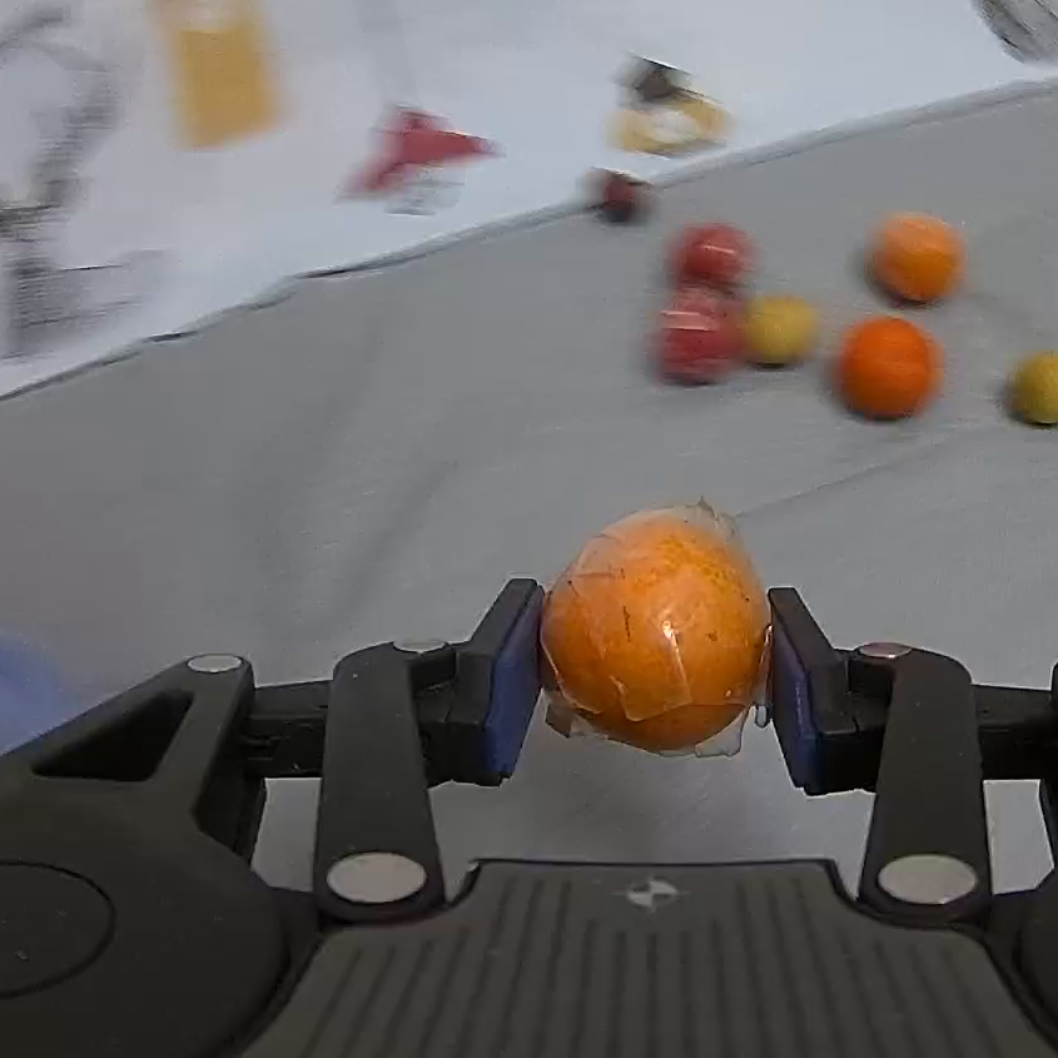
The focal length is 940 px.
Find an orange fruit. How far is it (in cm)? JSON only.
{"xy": [889, 366], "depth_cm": 32.4}
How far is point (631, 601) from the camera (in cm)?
12.8
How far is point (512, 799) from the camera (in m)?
0.24
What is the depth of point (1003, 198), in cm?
41.7
